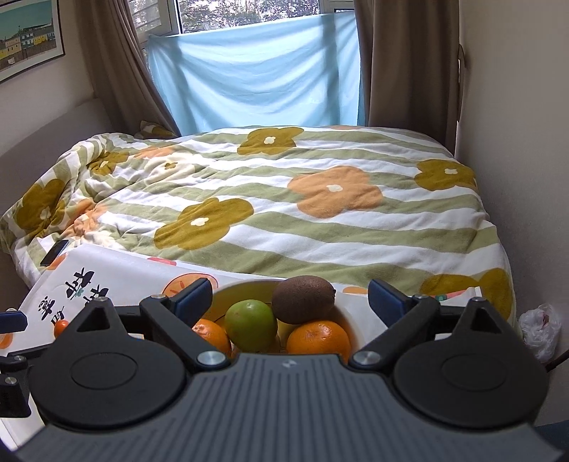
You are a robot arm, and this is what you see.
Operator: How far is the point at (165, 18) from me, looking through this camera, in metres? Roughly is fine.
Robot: Around 1.2 m
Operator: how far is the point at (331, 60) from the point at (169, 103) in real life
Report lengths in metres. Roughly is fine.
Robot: Around 1.1 m
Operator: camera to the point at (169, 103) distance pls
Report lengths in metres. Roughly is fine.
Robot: Around 1.5 m
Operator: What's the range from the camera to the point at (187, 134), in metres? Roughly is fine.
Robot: Around 1.7 m
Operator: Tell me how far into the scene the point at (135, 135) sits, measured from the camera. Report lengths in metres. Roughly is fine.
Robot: Around 1.5 m
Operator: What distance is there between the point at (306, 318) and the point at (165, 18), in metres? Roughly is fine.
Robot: Around 1.8 m
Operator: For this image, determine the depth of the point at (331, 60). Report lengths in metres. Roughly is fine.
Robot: Around 1.2 m
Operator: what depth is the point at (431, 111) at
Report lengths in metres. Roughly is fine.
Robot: Around 1.1 m
